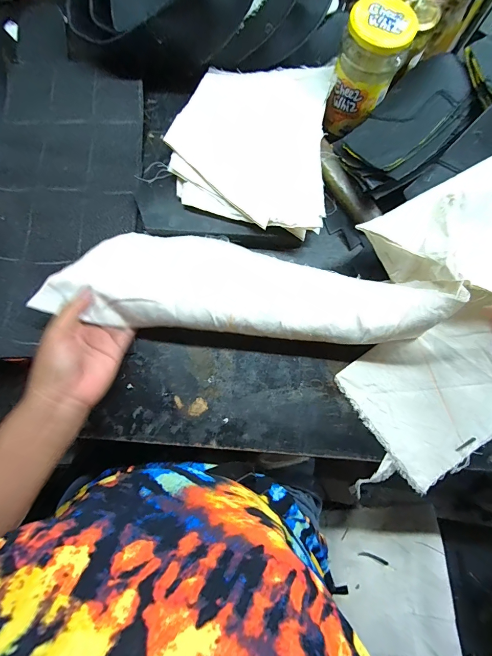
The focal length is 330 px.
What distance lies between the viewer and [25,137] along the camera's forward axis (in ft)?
1.45

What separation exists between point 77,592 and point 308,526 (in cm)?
28.2

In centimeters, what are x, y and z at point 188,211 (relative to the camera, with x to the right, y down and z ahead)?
(-7.2, -14.7, 41.3)

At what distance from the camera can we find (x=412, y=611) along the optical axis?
510mm

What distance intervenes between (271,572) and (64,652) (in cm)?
11.7

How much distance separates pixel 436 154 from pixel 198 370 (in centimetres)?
38.2

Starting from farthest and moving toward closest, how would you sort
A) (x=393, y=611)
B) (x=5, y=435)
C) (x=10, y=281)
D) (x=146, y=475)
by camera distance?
(x=393, y=611)
(x=10, y=281)
(x=146, y=475)
(x=5, y=435)

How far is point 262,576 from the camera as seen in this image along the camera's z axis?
210mm

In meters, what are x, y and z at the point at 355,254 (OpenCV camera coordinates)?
(0.143, -0.096, 0.428)

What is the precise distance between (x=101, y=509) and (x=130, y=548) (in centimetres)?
6.2

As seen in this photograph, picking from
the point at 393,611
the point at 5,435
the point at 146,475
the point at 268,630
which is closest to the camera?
the point at 268,630

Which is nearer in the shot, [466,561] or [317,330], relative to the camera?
[317,330]

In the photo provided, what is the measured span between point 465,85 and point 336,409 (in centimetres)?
40.6

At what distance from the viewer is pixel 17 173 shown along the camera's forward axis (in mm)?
429

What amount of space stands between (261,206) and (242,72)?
0.668 feet

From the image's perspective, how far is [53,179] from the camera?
1.414ft

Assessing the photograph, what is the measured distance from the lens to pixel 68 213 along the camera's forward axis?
0.42 metres

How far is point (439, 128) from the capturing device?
1.257 ft

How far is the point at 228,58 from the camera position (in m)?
0.42

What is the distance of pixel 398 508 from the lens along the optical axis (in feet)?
1.82

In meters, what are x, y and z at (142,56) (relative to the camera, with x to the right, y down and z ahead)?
(-0.136, -0.356, 0.431)

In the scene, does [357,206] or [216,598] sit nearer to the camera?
[216,598]
